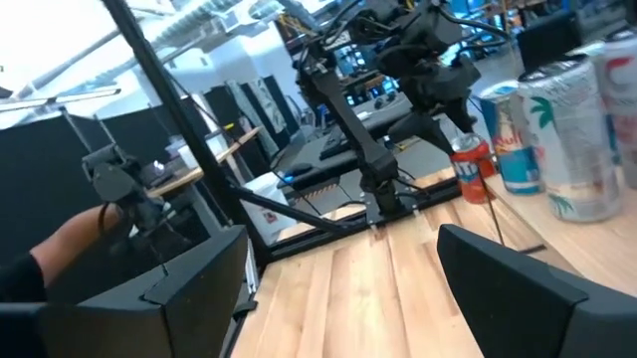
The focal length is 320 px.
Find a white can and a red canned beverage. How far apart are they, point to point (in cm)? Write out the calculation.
White can: at (620, 48), depth ≈ 27.4 cm
Red canned beverage: at (472, 155), depth ≈ 52.5 cm
Offset in the image plane ≈ 7.3 cm
Depth offset = 52.5 − 27.4 = 25.1 cm
Distance = √(offset in the image plane² + depth offset²) = √(7.3² + 25.1²) = 26.1 cm
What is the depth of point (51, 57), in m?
4.059
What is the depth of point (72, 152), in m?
2.224
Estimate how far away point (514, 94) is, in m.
0.348
